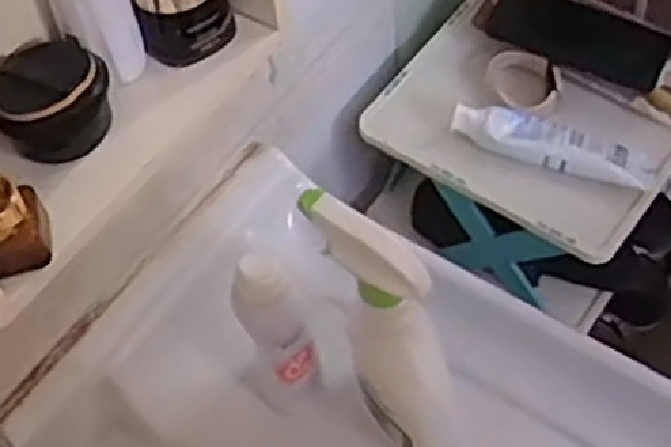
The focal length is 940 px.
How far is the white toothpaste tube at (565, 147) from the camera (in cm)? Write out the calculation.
Opposite edges: (452, 115), (653, 177)
Real size: about 18.6 cm
Size in pixels = sqrt((653 - 452)^2 + (177 - 115)^2) = 210 px
Depth = focal length * real size / size in pixels = 940 * 18.6 / 210 = 83.3 cm
